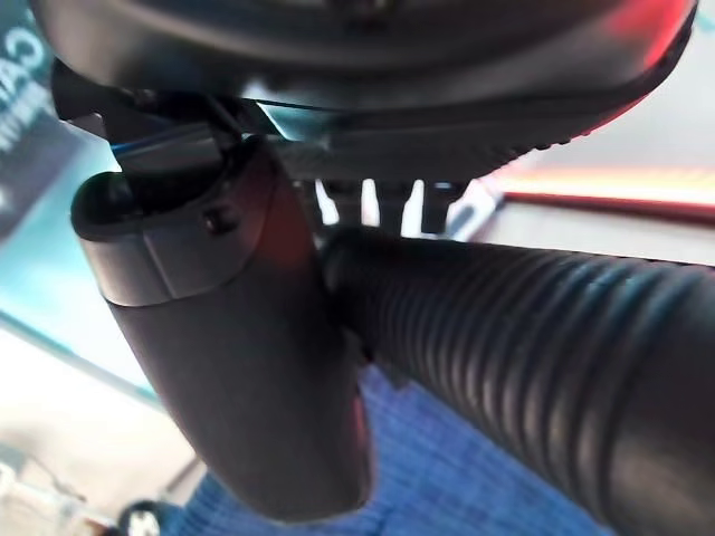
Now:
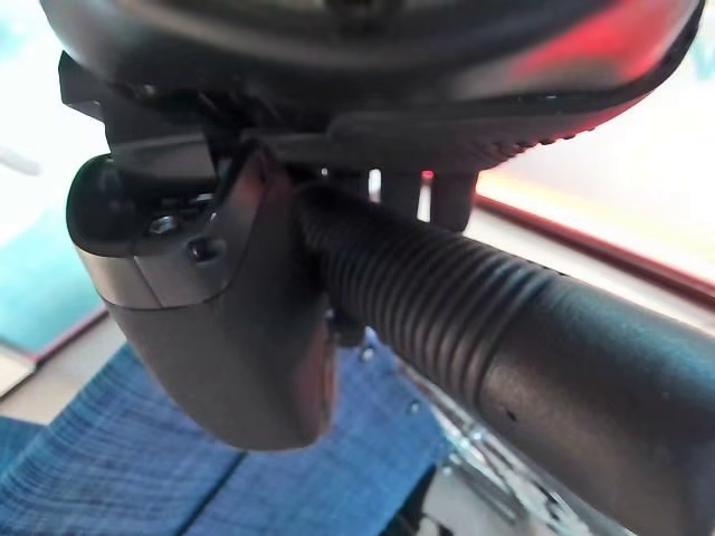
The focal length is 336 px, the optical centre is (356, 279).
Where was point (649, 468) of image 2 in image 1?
out of view
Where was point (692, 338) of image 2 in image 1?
out of view
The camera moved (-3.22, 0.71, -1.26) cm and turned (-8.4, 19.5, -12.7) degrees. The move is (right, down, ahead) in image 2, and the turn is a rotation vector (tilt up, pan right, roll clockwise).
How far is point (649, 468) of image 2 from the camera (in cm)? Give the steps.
Same point in image 1: out of view, so can't triangulate
Depth by eye ≈ 4.5 cm
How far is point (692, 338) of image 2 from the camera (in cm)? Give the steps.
Same point in image 1: out of view, so can't triangulate
Depth by eye ≈ 4.9 cm
